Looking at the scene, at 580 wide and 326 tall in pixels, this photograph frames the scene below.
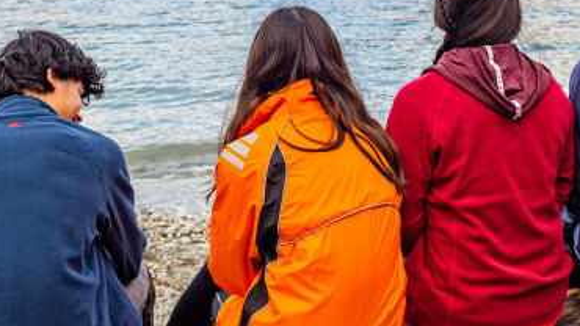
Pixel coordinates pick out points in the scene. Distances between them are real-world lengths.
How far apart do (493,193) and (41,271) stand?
1979mm

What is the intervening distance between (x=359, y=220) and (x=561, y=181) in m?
1.31

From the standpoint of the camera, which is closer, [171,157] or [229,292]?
[229,292]

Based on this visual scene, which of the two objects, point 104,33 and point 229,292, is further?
point 104,33

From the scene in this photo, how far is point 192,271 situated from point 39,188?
16.4ft

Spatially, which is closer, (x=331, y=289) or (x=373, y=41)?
(x=331, y=289)

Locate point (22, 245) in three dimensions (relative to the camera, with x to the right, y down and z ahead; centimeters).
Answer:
(-105, 32, 293)

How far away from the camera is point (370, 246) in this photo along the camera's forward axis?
3.21m

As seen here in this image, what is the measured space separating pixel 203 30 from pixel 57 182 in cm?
2177

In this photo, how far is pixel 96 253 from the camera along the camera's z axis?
11.0 feet

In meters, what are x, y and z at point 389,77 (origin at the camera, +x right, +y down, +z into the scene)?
(2.33, -2.03, 17.98)

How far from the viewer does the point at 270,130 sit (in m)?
3.20

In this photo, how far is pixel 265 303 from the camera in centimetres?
326

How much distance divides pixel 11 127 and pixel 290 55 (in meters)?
1.26

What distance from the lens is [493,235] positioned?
3.52m

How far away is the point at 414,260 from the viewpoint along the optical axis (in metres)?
3.75

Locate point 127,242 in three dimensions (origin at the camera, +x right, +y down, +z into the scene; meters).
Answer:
(-0.78, 0.38, 3.62)

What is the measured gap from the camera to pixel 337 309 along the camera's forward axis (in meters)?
3.19

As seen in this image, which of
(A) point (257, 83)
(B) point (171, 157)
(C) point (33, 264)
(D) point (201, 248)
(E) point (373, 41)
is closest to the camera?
(C) point (33, 264)

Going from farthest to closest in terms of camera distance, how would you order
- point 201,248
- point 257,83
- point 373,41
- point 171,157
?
1. point 373,41
2. point 171,157
3. point 201,248
4. point 257,83

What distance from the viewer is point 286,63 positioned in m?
3.44

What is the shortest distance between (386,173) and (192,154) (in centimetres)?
943

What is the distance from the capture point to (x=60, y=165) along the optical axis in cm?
309
